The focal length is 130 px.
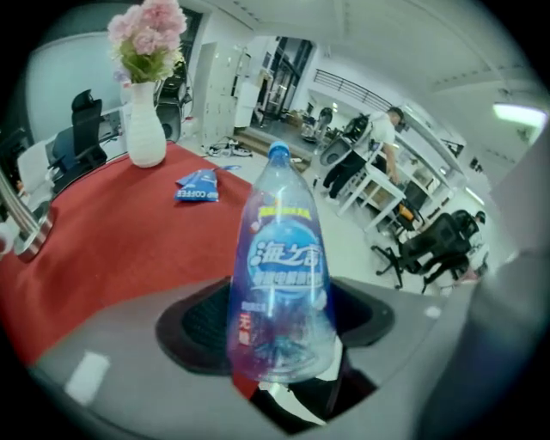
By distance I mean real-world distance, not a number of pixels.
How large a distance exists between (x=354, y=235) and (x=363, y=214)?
0.76 metres

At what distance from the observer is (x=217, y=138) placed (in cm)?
225.5

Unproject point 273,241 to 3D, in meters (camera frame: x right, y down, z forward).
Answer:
(-0.001, 0.014, 0.068)

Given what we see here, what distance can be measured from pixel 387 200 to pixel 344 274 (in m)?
1.99

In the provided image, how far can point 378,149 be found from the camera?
161.7cm

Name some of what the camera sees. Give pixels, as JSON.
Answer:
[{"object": "clear plastic bottle", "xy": [279, 259]}]

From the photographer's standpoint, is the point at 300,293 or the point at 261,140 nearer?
the point at 300,293

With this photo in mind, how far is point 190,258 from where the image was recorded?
15.4cm

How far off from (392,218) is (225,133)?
3.93m

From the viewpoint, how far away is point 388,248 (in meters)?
1.55

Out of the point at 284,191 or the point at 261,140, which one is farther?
the point at 261,140

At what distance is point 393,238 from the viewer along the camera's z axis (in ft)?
6.24

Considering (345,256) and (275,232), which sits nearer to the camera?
(275,232)

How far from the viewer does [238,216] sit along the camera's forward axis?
23.1 cm

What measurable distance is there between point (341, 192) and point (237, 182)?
2407mm

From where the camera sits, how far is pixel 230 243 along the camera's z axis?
190 mm

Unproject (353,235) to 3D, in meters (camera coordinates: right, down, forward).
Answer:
(1.052, 0.276, 1.597)

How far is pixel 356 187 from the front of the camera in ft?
7.48
